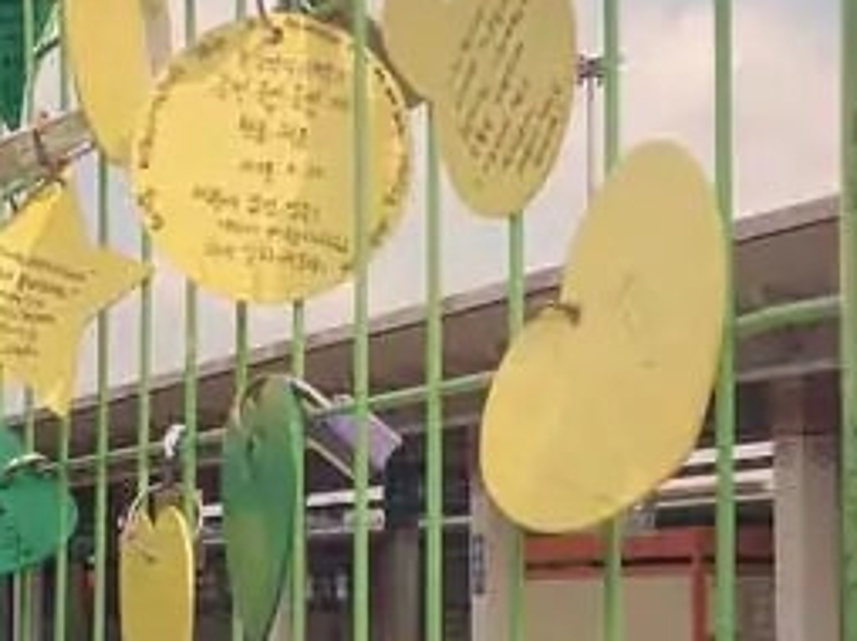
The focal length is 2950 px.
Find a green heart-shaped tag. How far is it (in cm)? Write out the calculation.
Position in the image: (261, 500)
Edges: (251, 635), (274, 376)
Size in the image = sqrt((274 - 251)^2 + (635 - 376)^2) = 260 px
Real size: about 7.5 cm
Depth = focal length * real size / size in the image = 2950 * 7.5 / 260 = 85.1 cm
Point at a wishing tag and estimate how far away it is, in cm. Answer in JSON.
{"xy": [490, 32], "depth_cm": 74.5}
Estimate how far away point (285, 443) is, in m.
0.841
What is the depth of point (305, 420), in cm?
83.7
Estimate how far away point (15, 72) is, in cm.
108.9
